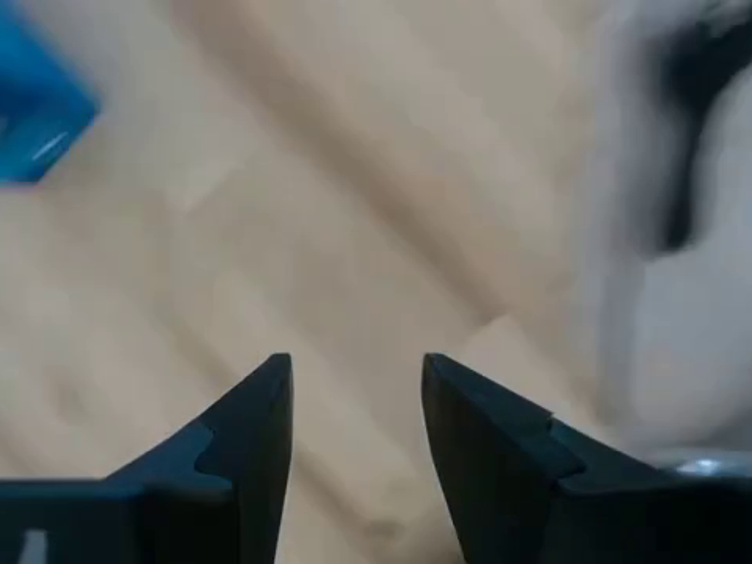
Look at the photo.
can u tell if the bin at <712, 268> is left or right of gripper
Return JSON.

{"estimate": "right"}

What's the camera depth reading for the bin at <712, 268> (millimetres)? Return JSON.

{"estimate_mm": 246}

